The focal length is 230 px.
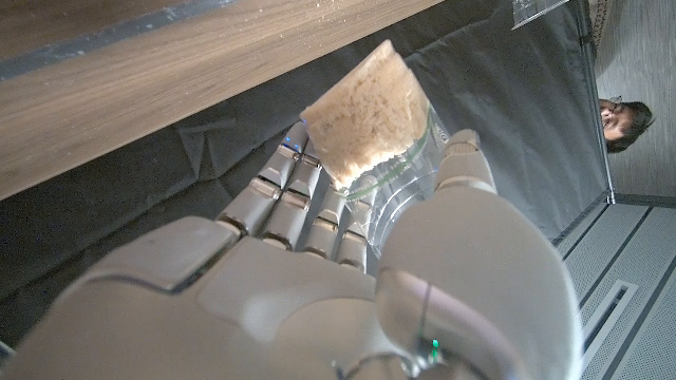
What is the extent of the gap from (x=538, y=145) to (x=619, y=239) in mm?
1500

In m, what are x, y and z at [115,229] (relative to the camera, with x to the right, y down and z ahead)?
(-0.385, 0.049, 0.399)

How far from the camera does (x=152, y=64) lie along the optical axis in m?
0.213

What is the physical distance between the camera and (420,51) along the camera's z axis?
0.573m

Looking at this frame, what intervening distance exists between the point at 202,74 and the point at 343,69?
0.308m

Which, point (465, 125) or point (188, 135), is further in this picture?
point (465, 125)

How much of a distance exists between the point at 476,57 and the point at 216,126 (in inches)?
26.70

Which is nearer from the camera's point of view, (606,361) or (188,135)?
(188,135)

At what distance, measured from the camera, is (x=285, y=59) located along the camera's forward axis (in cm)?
38.3

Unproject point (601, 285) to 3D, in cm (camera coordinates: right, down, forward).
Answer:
(152.3, 47.4, 137.9)

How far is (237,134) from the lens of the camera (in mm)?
447

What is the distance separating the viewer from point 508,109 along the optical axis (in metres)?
0.707

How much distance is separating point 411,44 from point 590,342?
1.608 m

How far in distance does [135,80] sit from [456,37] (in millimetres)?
691

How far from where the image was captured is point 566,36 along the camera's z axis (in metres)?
0.779

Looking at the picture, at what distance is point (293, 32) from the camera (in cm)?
30.2

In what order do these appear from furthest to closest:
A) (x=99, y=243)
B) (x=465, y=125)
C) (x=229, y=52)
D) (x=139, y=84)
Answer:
(x=465, y=125)
(x=99, y=243)
(x=229, y=52)
(x=139, y=84)

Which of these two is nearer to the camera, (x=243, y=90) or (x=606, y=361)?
(x=243, y=90)

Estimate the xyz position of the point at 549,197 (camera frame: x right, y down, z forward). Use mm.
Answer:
(730, -1, 826)

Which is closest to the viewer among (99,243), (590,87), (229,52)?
(229,52)

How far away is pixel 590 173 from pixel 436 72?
2.636 ft

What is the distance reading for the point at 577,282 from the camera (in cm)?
144.7

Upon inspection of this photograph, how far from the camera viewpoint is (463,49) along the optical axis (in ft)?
2.044
